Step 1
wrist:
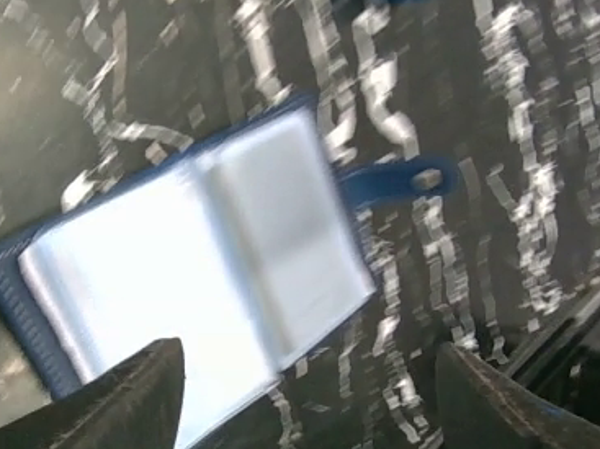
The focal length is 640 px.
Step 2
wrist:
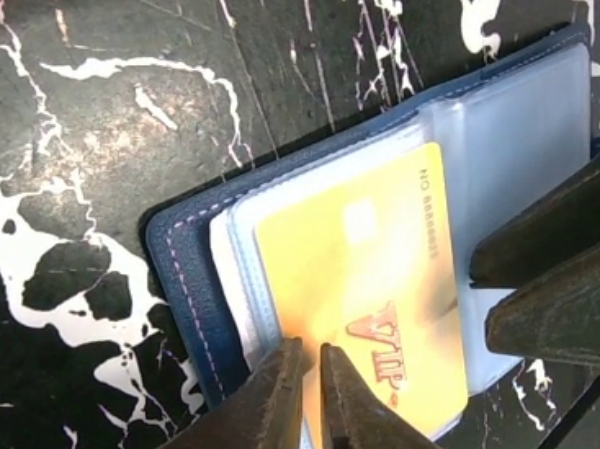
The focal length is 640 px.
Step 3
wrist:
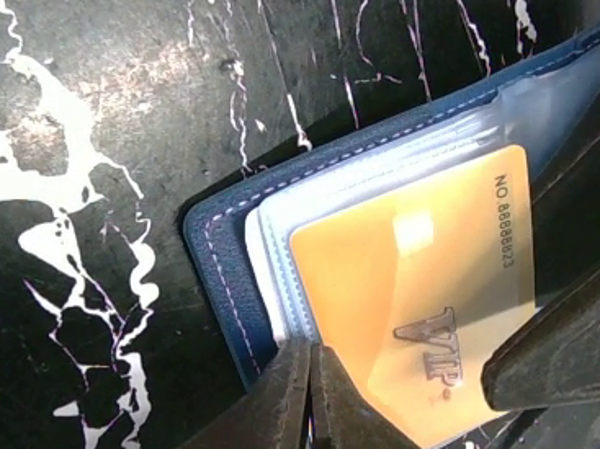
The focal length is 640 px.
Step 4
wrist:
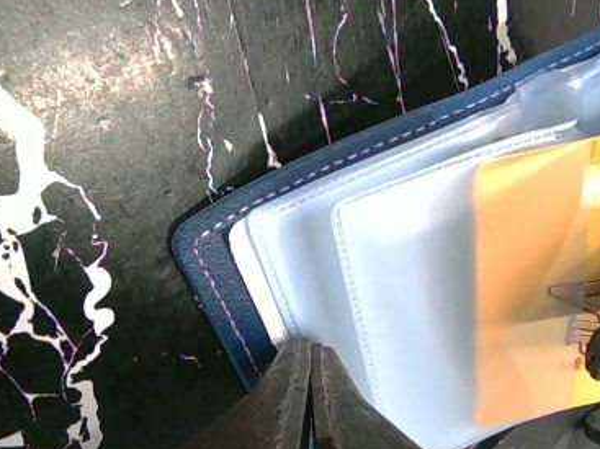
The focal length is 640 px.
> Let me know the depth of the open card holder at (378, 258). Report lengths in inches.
5.4 inches.
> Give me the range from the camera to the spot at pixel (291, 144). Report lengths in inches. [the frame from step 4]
5.2 inches.
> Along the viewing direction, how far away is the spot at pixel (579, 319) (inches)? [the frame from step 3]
4.8 inches.
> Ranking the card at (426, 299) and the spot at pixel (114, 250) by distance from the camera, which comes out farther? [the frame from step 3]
The card at (426, 299).
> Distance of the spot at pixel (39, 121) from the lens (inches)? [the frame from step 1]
8.5 inches.
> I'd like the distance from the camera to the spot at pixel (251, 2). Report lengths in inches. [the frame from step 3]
4.8 inches.
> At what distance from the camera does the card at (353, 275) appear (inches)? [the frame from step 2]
6.1 inches.
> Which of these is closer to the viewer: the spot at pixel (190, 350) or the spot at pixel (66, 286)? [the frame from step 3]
The spot at pixel (66, 286).
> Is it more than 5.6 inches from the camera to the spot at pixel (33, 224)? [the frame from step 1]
Yep.
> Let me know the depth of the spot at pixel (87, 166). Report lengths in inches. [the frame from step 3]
4.3 inches.
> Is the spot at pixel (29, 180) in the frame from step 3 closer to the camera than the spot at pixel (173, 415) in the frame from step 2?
Yep.
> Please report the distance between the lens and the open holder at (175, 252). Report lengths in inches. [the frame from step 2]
5.2 inches.
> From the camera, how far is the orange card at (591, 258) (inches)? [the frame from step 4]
5.4 inches.
